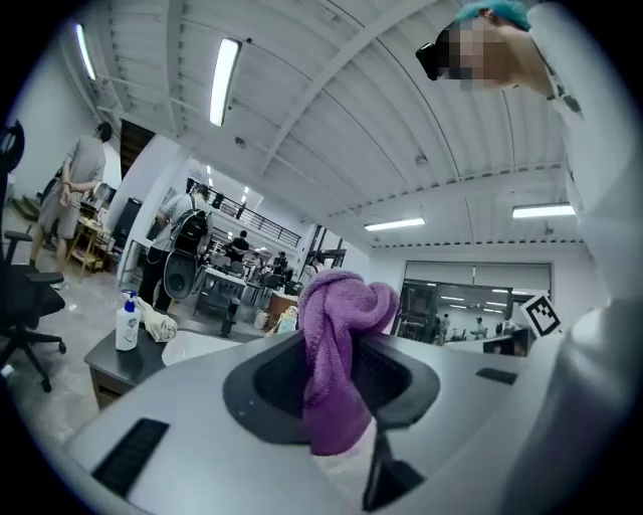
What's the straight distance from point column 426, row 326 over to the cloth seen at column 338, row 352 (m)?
4.11
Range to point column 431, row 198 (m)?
1.81
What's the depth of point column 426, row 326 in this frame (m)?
3.00
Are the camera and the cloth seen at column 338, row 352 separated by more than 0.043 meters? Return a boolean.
True
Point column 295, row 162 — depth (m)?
2.23
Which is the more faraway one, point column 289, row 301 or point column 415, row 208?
point column 289, row 301
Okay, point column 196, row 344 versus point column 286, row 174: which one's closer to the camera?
point column 196, row 344
